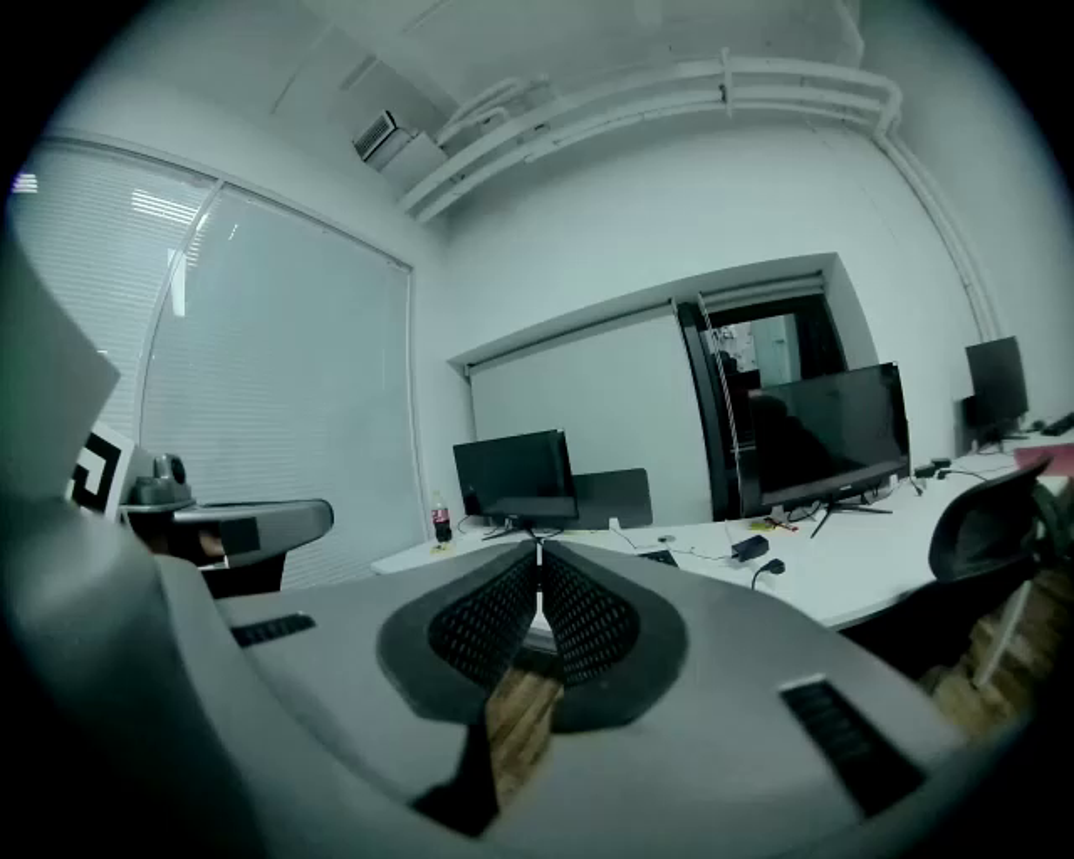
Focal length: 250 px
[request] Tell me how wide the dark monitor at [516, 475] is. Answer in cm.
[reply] 38.1 cm
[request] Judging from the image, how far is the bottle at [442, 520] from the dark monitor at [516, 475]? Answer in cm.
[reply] 46.6 cm
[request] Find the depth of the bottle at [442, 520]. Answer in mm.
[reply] 1173 mm
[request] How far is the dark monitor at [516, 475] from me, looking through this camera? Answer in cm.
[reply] 110.2 cm
